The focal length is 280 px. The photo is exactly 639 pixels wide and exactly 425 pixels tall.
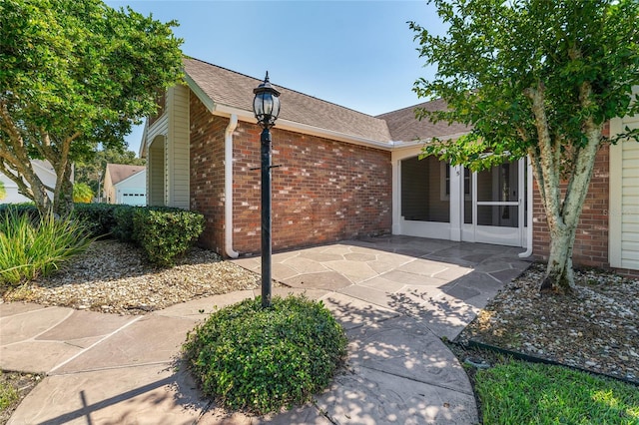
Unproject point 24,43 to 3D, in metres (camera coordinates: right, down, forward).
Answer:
(-4.21, -2.41, 3.95)

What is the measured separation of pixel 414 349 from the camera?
2.51 m

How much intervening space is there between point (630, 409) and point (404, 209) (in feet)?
26.6

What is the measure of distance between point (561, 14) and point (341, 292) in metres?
4.23

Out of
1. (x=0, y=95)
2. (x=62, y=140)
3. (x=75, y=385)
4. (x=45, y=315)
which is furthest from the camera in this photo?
(x=62, y=140)

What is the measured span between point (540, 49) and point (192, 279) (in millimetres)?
5700

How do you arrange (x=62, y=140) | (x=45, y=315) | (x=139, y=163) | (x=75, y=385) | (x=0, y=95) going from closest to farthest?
(x=75, y=385) → (x=45, y=315) → (x=0, y=95) → (x=62, y=140) → (x=139, y=163)

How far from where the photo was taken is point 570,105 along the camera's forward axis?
137 inches

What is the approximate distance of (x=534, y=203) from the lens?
5367 millimetres

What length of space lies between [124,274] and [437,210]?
975 cm

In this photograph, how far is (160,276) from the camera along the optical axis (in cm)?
452

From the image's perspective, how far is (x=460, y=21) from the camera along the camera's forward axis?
3.65 m

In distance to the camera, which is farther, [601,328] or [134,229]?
[134,229]

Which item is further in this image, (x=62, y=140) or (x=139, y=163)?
(x=139, y=163)

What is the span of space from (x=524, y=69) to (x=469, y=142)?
3.75 feet

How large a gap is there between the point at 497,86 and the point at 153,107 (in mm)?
6625

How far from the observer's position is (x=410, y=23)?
12.8ft

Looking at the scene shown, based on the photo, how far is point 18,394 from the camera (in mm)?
1990

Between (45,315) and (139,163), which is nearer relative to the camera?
(45,315)

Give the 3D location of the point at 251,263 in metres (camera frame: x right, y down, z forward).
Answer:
(-1.34, 1.00, 5.41)

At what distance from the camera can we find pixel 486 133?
12.8 feet

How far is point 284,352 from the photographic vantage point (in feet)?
6.48

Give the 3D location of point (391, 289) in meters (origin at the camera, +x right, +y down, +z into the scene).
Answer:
(1.07, 1.14, 4.09)
